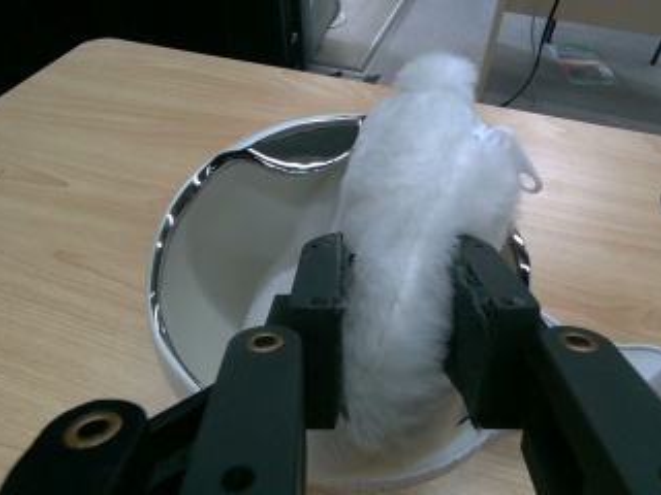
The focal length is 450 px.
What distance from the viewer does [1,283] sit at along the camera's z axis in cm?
26.7

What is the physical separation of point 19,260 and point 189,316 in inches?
6.88

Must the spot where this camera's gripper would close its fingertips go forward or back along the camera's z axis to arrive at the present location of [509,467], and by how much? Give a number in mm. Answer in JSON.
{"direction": "forward", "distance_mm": 81}

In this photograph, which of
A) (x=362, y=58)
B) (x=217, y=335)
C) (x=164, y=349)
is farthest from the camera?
(x=362, y=58)

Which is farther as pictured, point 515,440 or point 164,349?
point 515,440

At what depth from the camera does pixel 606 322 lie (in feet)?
0.777

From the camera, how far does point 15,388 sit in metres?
0.225

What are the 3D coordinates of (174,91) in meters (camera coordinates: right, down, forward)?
(-0.134, -0.135, 0.396)

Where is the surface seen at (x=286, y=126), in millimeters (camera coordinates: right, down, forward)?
(-15, -42, 156)

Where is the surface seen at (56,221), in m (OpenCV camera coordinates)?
(-0.175, -0.017, 0.298)

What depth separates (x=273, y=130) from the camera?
0.156 m

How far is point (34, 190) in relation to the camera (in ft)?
1.043

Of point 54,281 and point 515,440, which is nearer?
point 515,440

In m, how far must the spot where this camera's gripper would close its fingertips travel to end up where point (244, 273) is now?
0.097

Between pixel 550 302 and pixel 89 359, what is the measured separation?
0.814 ft

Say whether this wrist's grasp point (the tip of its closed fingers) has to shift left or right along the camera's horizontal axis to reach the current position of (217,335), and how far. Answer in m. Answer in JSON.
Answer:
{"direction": "left", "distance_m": 0.061}

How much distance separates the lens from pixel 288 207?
16.8cm

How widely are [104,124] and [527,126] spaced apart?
1.112ft

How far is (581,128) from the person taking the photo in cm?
35.2

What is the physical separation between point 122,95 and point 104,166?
0.093 meters

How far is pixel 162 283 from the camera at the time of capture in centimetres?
14.8

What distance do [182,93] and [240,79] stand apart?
5.2 centimetres

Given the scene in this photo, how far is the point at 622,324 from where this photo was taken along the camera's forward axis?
0.236m

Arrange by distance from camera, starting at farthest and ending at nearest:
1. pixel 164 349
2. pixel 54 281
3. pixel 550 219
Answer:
pixel 550 219 → pixel 54 281 → pixel 164 349

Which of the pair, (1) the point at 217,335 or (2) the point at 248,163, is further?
(1) the point at 217,335

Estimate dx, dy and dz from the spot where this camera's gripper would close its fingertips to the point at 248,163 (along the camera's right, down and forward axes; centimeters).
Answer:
(-4.4, -3.5, 4.4)

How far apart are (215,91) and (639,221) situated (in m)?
0.345
